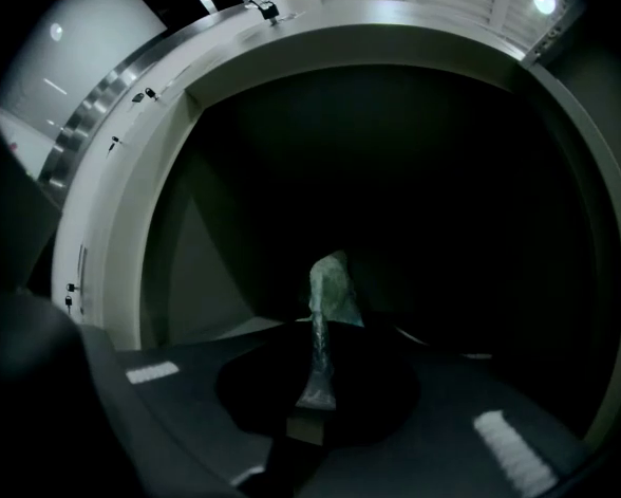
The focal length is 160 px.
<question>distance from camera to pixel (299, 141) (cm)?</question>
<answer>13 centimetres</answer>
<question>For this image, determine the depth of pixel (418, 152). (in cm)</question>
<answer>12 centimetres</answer>
<question>I need to know if pixel (384, 118) is closer than 21 centimetres to the camera.</question>
<answer>yes</answer>
<question>Between pixel (373, 117) and pixel (384, 118), what's the distance (cm)?</question>
<answer>1 centimetre</answer>
<question>How far away from the viewer does pixel (273, 154) sit (cm)?</question>
<answer>15 centimetres</answer>
<question>Need to know how much deeper pixel (342, 147) is than pixel (373, 117). (in cm)</question>
<answer>4 centimetres</answer>
<question>the depth at pixel (315, 125) (cm)?</question>
<answer>11 centimetres</answer>
